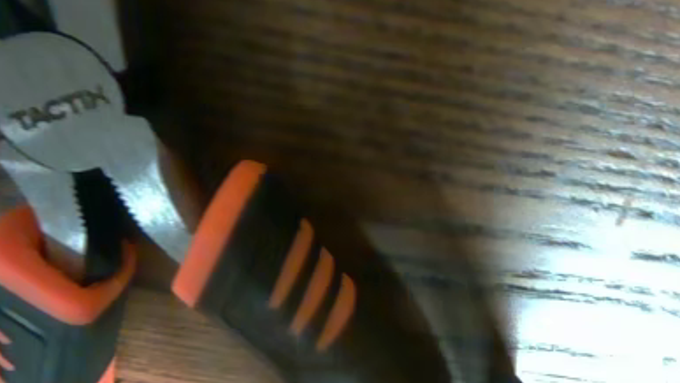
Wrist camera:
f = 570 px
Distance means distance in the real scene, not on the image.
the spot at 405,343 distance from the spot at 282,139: 39 millimeters
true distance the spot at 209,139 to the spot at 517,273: 49 millimeters
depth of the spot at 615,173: 75 millimeters
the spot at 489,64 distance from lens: 72 millimeters
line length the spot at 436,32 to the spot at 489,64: 8 millimeters
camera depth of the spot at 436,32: 71 millimeters
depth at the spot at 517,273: 84 millimeters
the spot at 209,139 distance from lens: 81 millimeters
